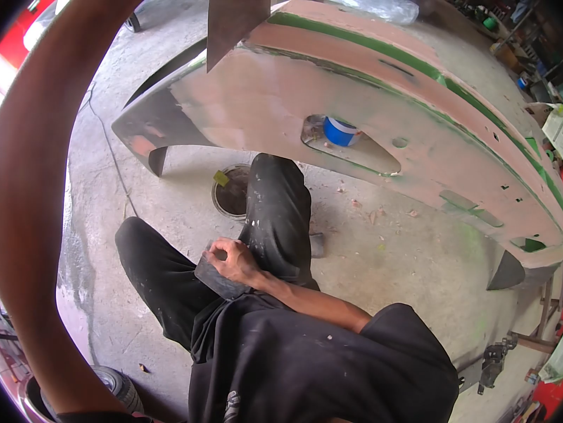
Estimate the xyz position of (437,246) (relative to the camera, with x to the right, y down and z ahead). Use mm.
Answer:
(705, 153, 792)

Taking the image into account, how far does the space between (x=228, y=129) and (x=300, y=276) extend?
0.33 meters

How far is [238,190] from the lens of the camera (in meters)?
0.69

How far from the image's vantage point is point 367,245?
78.8 centimetres

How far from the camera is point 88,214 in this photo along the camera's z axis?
833 mm

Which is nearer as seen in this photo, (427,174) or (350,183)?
(427,174)

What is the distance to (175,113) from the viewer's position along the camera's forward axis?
300 mm

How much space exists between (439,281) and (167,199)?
126.7 centimetres

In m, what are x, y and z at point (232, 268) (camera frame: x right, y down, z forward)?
(-0.100, 0.117, 0.429)

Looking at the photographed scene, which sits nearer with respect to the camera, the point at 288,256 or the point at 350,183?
the point at 288,256

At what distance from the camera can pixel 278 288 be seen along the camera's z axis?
426mm

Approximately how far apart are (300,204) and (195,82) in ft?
1.15

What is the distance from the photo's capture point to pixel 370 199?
81.3 cm

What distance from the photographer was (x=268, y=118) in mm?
260

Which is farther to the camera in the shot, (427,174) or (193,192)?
(193,192)

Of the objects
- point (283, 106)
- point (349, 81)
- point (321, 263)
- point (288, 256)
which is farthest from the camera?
point (321, 263)

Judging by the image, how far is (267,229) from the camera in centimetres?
47.6

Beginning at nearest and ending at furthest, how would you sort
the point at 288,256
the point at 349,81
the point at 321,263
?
the point at 349,81, the point at 288,256, the point at 321,263

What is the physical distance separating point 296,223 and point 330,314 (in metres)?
0.21

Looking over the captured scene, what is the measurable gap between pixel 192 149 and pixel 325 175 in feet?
1.89

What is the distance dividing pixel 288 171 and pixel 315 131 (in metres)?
0.42

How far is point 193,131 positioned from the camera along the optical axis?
0.34 meters

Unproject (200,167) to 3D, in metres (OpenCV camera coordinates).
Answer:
(-0.341, -0.186, 0.858)
